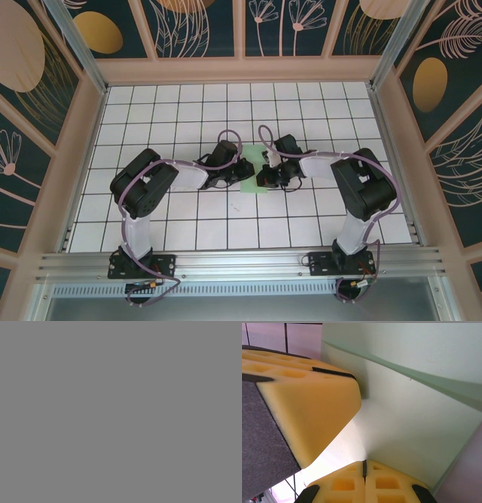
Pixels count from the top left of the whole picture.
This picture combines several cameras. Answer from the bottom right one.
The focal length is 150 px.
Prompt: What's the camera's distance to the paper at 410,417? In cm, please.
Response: 6.9

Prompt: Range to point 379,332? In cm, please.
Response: 6.9

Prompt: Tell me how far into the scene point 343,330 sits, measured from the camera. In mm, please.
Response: 83

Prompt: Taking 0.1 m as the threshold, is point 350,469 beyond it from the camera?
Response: no

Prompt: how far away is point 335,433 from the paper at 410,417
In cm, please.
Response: 3.5

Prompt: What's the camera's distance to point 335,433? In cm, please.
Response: 6.5

